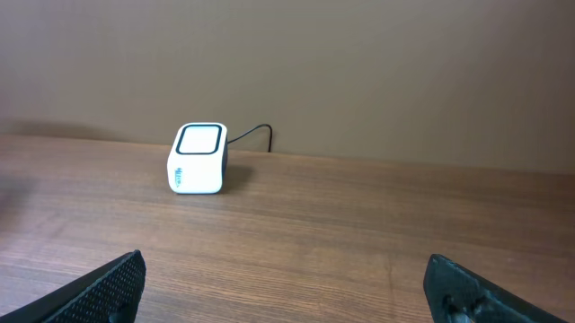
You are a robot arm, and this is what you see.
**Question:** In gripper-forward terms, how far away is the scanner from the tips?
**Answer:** Around 36.6 centimeters forward.

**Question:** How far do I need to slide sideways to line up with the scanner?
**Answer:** 14.2 centimeters to the left, more or less.

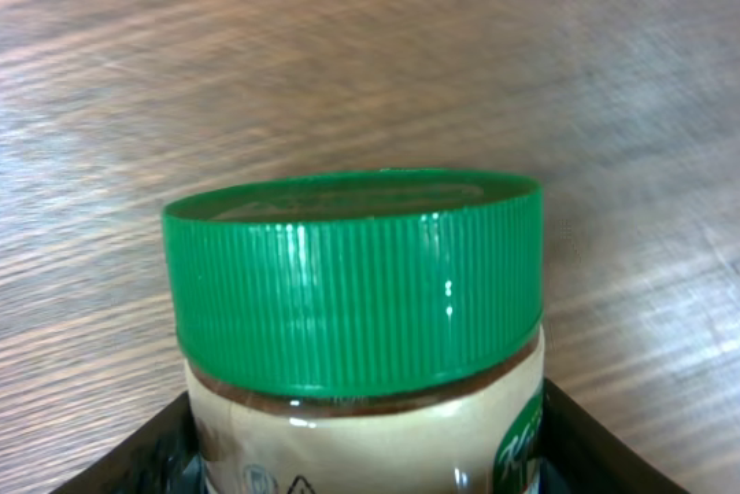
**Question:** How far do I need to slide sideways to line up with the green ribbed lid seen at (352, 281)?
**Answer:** 0.2 centimeters to the left, more or less.

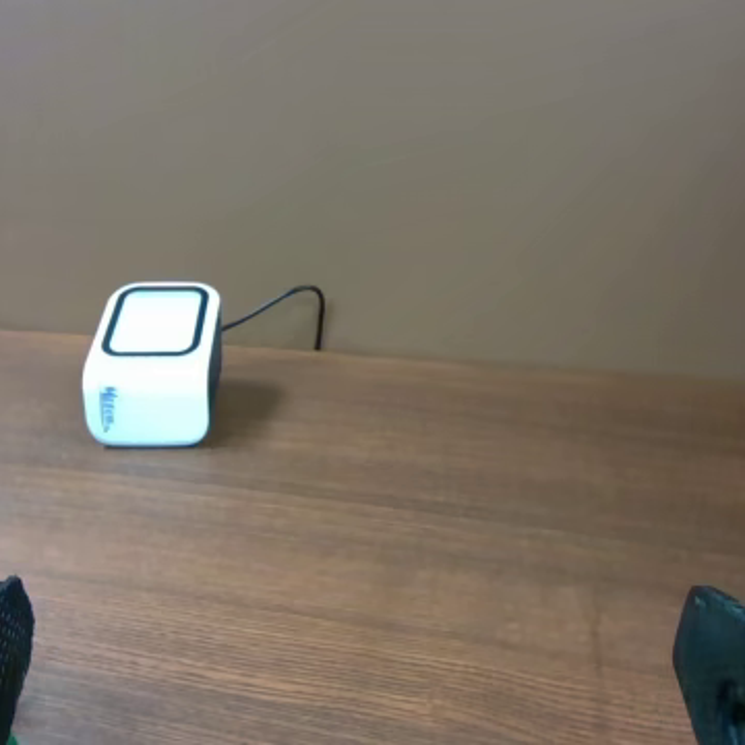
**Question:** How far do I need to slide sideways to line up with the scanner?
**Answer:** 14.2 centimeters to the left, more or less.

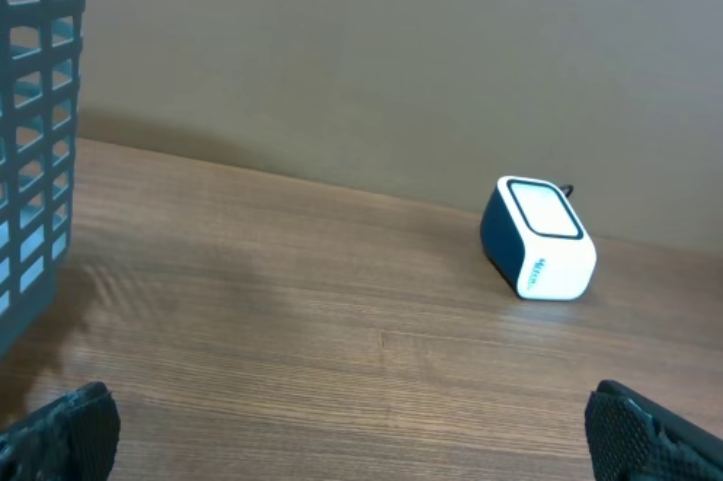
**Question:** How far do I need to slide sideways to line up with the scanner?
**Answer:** 18.2 centimeters to the right, more or less.

